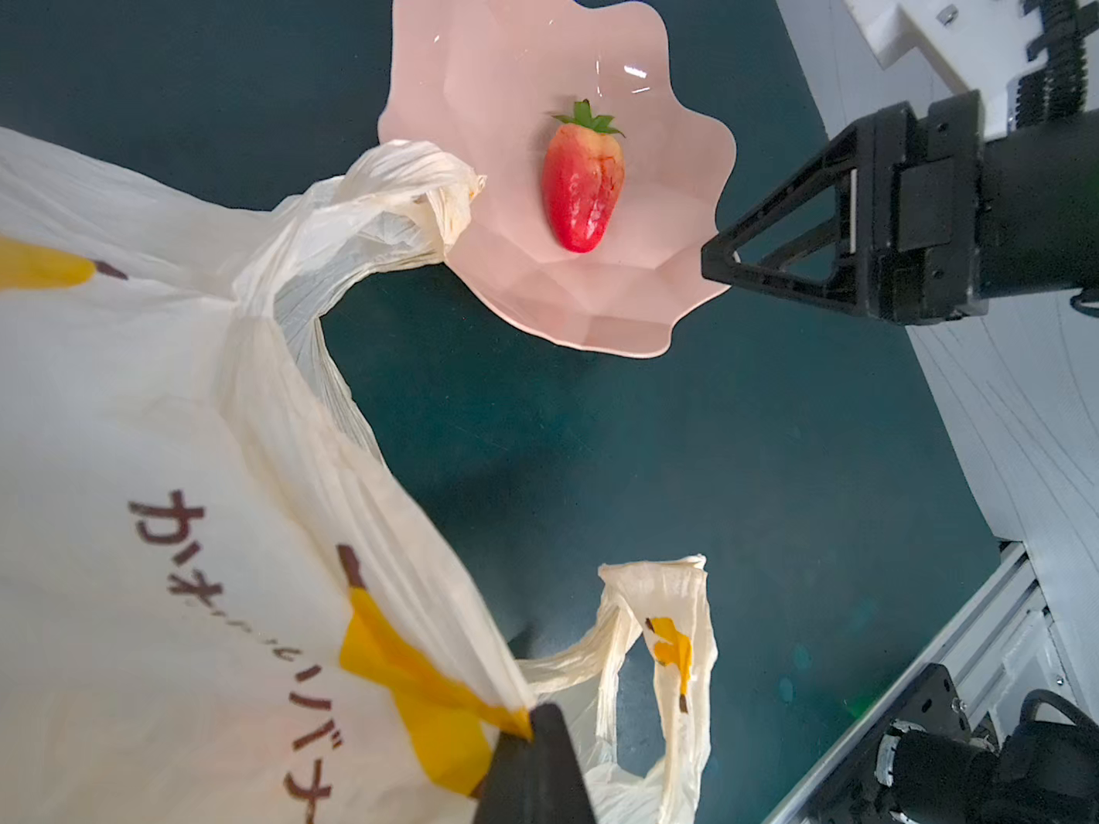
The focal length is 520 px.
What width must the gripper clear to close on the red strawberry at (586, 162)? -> 5.2 cm.
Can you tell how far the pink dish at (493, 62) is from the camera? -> 33.4 cm.
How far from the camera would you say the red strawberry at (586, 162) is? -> 32.9 cm.
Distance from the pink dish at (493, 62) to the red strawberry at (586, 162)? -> 8.6 cm.
